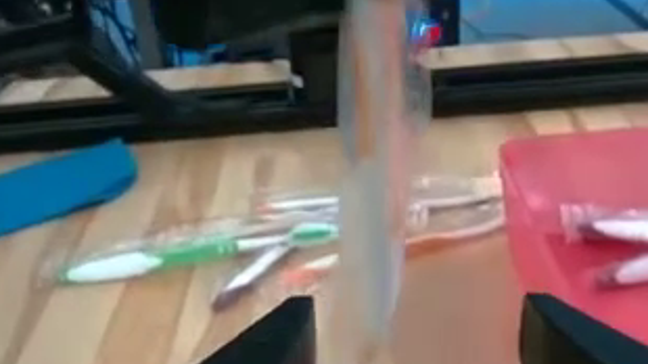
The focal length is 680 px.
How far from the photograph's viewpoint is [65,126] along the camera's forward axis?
636mm

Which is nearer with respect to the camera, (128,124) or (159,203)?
(159,203)

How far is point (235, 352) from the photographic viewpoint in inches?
3.30

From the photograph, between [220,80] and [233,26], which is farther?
[220,80]

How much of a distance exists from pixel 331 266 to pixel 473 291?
0.092 meters

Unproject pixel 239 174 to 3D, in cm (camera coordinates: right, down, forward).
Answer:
(-6.7, -0.5, 56.1)

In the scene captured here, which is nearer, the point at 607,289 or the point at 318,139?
the point at 607,289

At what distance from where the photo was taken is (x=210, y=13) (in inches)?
5.69

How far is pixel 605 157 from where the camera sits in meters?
0.436

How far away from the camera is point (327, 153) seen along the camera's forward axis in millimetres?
580

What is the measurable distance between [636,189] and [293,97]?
1.066ft

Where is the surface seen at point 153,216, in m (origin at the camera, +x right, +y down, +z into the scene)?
(-0.125, 0.026, 0.516)

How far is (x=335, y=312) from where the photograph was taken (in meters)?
0.394

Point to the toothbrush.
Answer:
[373, 157]

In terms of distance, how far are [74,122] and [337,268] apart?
0.338m

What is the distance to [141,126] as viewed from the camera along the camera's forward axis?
2.072 feet

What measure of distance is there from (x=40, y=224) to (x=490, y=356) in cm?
34.9

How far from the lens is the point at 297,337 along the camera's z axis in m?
0.090
